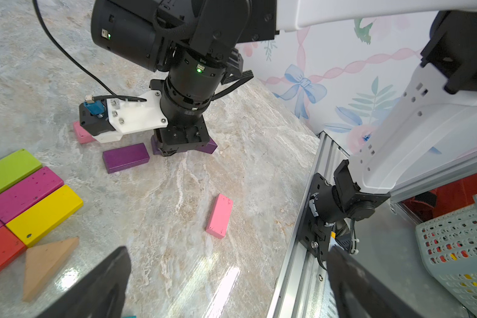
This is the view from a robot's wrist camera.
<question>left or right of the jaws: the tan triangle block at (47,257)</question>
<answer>left</answer>
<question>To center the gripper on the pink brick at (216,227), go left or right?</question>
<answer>left</answer>
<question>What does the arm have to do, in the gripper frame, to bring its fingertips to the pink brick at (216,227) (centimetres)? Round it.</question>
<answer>2 centimetres left / 17 centimetres down / 16 centimetres forward</answer>
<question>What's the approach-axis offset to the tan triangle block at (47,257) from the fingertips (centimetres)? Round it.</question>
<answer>7 centimetres</answer>
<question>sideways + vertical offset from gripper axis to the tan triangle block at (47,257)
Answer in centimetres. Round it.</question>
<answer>18 centimetres left / 10 centimetres down</answer>
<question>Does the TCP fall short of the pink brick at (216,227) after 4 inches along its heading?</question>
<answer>yes</answer>
